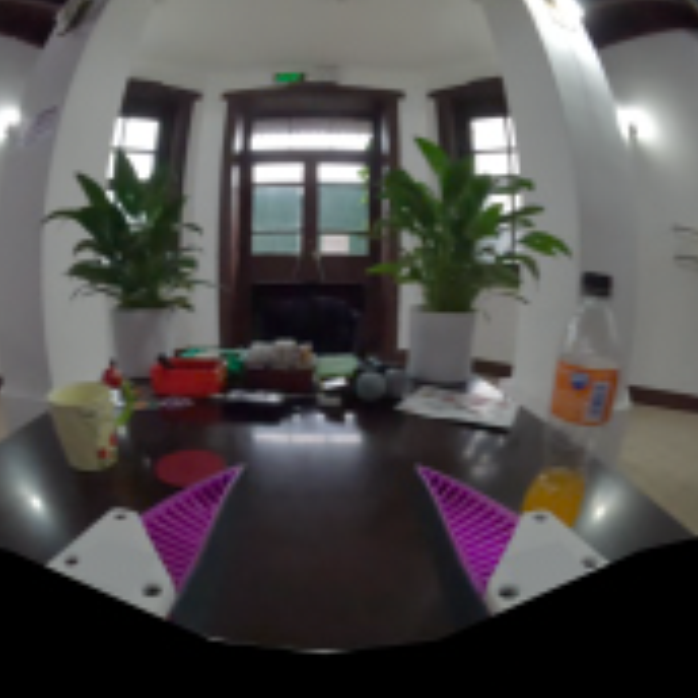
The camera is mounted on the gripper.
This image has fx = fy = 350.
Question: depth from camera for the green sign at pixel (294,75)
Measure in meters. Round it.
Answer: roughly 2.93 meters

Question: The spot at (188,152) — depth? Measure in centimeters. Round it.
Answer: roughly 313 centimeters

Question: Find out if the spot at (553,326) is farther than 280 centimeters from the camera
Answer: no

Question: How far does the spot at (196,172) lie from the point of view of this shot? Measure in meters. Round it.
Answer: roughly 3.20 meters

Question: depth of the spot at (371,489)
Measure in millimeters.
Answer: roughly 369 millimeters

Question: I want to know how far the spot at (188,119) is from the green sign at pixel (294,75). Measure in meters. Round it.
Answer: roughly 1.26 meters

